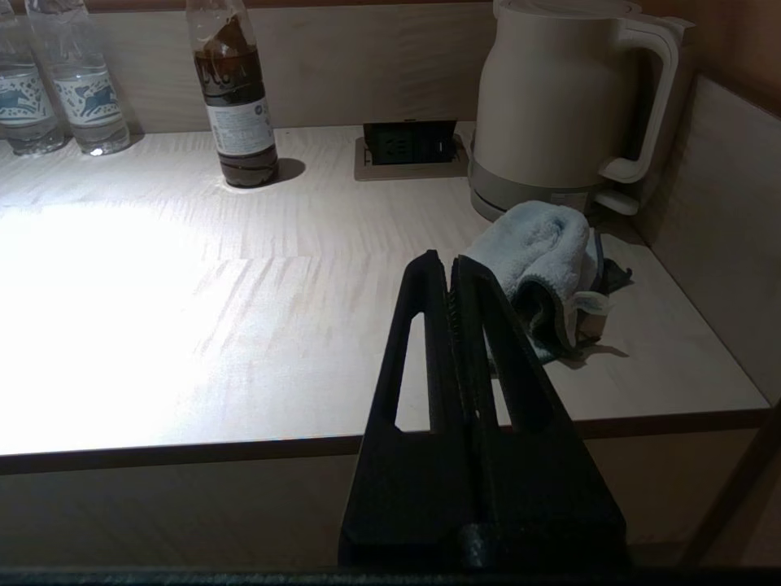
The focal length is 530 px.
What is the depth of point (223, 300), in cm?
42.7
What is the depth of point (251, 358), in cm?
37.4
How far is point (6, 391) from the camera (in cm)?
35.0
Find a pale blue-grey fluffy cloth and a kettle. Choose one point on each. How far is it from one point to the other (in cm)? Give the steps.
Pale blue-grey fluffy cloth: pixel (536, 247), depth ≈ 37.6 cm
Kettle: pixel (561, 67), depth ≈ 41.2 cm
Gap in the image plane ≈ 14.8 cm
Depth gap = 41.2 − 37.6 = 3.6 cm
Straight-line distance = √(gap in the image plane² + depth gap²) = √(14.8² + 3.6²) = 15.2 cm
